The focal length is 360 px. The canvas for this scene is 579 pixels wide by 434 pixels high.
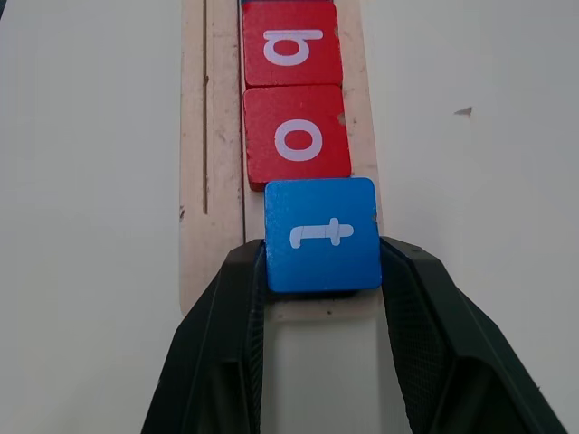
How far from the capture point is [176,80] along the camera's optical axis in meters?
0.13

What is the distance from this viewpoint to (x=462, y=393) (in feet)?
0.20

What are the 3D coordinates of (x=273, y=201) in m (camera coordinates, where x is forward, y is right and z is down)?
(0.096, -0.003, -0.004)

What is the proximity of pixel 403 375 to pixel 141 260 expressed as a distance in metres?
0.08

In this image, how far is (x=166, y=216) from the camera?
0.12m

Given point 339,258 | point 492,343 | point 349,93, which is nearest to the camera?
point 492,343

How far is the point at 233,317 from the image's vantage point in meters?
0.07

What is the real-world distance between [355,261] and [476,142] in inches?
3.13

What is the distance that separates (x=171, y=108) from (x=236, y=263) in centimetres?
7.1

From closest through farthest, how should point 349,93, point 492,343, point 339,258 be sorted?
1. point 492,343
2. point 339,258
3. point 349,93

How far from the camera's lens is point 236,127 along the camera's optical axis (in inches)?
4.69

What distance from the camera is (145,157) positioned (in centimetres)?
12.0

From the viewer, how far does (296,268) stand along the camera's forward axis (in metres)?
0.09

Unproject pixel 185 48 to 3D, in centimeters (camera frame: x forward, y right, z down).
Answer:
(12.6, -3.5, -6.0)

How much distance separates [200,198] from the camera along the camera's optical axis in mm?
114

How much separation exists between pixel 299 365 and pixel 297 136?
0.07 m

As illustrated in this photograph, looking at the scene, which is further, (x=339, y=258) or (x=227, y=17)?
(x=227, y=17)

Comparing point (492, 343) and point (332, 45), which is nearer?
point (492, 343)

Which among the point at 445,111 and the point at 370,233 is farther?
the point at 445,111

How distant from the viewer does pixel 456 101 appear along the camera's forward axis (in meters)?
0.14

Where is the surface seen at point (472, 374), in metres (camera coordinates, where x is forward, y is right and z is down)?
(0.061, 0.033, 0.027)

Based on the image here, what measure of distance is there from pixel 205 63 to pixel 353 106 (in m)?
0.05

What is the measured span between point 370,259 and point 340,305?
0.03 m
